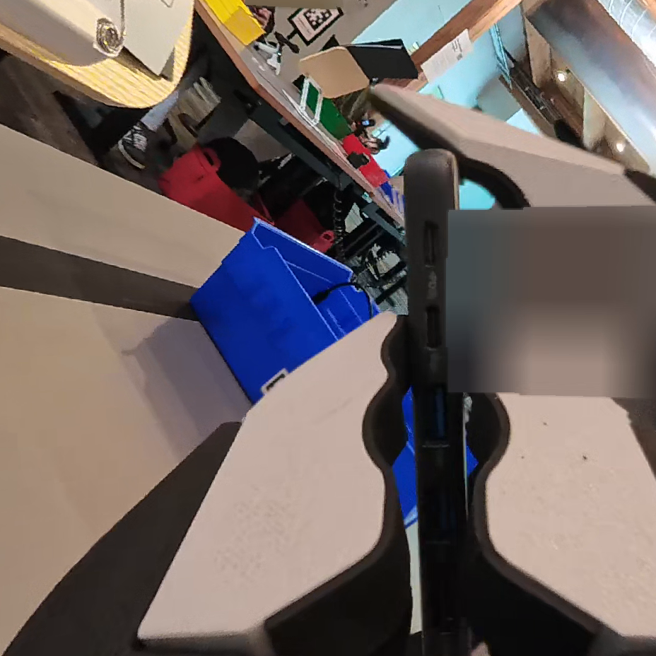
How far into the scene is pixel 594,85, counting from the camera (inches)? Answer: 164.6 in
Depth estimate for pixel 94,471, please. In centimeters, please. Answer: 34.2 cm
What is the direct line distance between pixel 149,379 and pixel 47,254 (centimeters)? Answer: 11.2 cm
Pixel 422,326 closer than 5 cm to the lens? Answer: No
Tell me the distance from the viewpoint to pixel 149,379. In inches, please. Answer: 17.3 in
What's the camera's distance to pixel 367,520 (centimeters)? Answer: 7.5 cm
